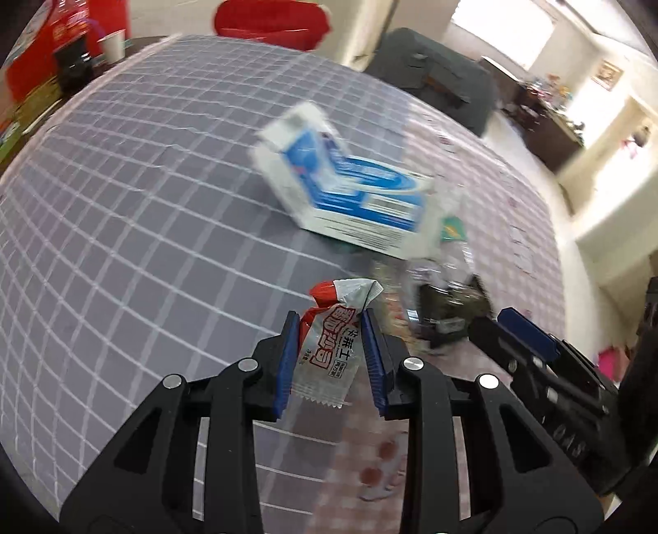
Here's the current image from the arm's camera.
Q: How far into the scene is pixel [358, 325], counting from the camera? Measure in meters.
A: 0.120 meters
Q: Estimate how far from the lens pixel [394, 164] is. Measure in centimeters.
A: 28.9 centimeters
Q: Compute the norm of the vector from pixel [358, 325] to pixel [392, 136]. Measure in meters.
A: 0.289 meters
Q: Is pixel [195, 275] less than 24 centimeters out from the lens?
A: yes
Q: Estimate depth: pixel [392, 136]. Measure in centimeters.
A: 31.8 centimeters
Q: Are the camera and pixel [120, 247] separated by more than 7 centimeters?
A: yes
